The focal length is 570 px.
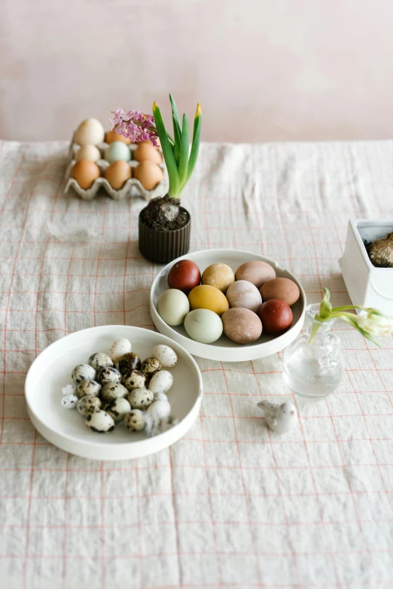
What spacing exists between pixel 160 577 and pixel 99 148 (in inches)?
43.5

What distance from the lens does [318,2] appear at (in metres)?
2.05

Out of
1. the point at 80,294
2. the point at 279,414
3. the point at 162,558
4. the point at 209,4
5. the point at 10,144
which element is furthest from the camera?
the point at 209,4

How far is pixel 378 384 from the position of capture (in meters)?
1.02

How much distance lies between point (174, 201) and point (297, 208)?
38cm

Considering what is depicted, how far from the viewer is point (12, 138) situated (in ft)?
7.58

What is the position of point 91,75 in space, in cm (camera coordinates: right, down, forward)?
(-39, -82, 214)

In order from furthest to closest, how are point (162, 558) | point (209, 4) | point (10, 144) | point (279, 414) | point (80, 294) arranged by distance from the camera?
1. point (209, 4)
2. point (10, 144)
3. point (80, 294)
4. point (279, 414)
5. point (162, 558)

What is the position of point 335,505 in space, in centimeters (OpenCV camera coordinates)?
(20, 30, 82)

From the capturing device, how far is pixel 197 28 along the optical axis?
2.05m

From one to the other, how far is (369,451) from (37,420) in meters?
0.51

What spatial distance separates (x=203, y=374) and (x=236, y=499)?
9.8 inches

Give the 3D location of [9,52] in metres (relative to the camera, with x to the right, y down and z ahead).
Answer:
(-0.68, -0.88, 2.09)

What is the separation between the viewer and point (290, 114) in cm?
230

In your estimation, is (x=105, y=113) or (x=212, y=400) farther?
(x=105, y=113)

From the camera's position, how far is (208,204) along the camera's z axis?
1.48 meters

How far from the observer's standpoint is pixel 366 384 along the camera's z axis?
1016 millimetres

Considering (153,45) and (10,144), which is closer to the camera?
(10,144)

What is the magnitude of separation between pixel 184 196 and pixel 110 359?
0.67 metres

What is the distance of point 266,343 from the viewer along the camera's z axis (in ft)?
3.34

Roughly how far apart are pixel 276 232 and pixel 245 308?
0.38 meters

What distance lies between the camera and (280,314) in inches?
41.1

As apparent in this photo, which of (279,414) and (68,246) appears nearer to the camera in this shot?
(279,414)
